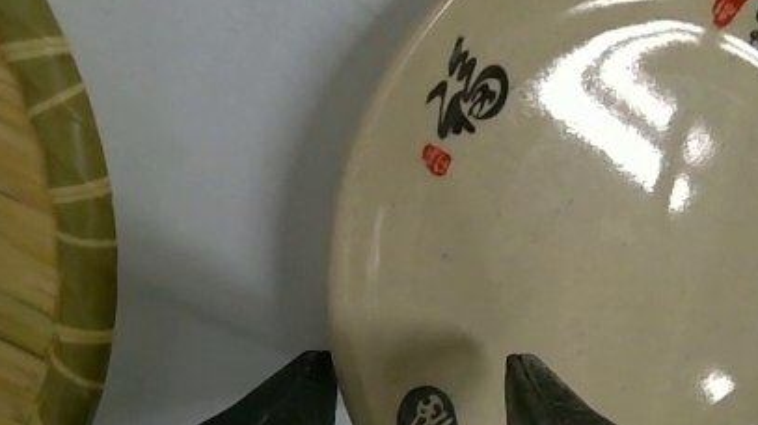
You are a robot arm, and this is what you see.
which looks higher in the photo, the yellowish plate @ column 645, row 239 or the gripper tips The yellowish plate @ column 645, row 239 is higher in the photo.
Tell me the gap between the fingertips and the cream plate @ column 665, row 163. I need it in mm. The separation between the fingertips and the cream plate @ column 665, row 163 measures 70mm.
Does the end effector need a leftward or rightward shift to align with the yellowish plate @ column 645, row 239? To grasp the yellowish plate @ column 645, row 239, the jaws have to slide right.
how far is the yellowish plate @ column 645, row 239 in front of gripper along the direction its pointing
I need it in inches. Along the tool axis, the yellowish plate @ column 645, row 239 sits beyond the tool tip by 1.2in.
